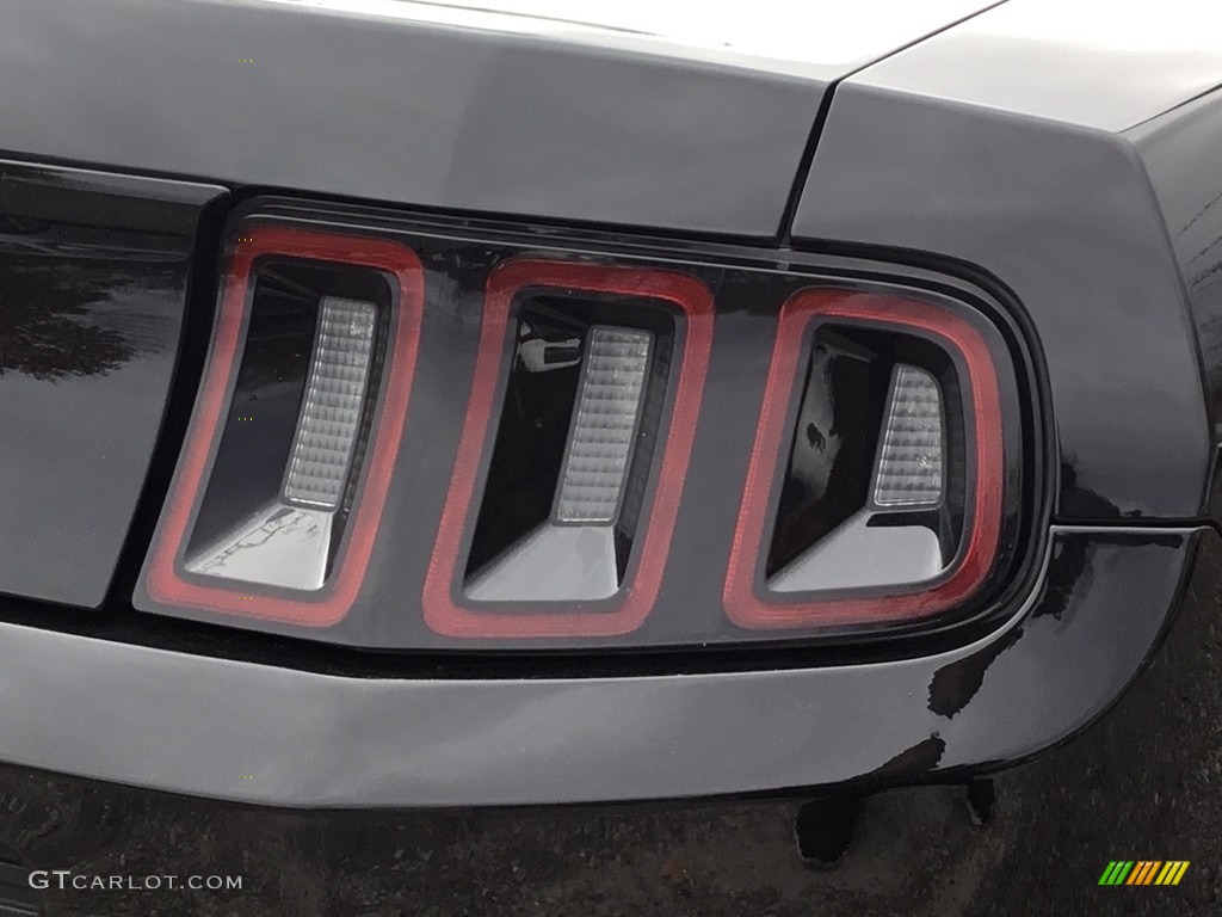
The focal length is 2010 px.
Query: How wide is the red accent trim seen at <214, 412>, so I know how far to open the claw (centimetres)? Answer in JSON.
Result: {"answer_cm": 9.5}
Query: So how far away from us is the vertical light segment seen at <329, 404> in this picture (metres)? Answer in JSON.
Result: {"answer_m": 0.948}
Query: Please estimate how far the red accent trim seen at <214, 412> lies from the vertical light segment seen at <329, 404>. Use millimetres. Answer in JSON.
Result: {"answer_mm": 62}
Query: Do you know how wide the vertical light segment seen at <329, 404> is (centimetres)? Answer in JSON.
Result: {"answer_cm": 2.7}
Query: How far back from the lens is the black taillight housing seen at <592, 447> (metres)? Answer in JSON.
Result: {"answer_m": 0.937}
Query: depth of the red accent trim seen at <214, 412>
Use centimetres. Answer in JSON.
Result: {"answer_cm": 96.7}
